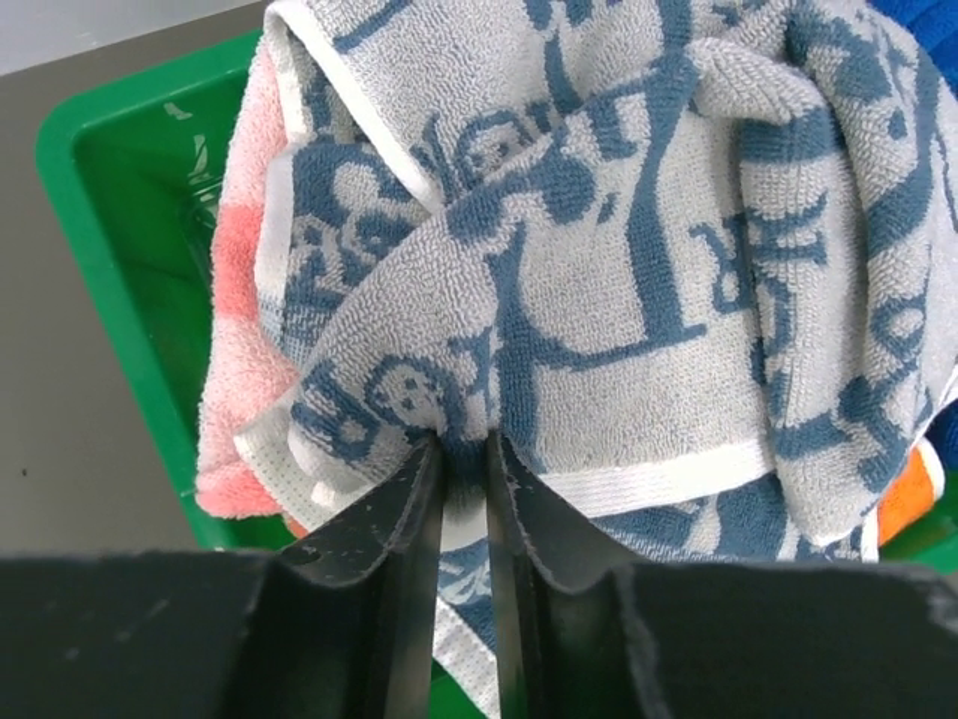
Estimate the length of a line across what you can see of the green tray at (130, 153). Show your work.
Real size ≈ 12.4 cm
Edge pixels: (145, 72), (172, 486)
Size in the image = √((172 - 145)² + (486 - 72)²) = 415 px
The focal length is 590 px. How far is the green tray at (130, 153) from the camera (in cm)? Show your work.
Distance = focal length · real size / size in the image = 590 · 12.4 / 415 = 17.6 cm
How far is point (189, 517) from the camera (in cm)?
17.0
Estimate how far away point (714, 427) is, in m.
0.152
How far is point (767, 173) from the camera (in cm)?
13.7
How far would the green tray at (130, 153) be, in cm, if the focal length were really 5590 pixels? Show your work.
Distance = focal length · real size / size in the image = 5590 · 12.4 / 415 = 167.0 cm
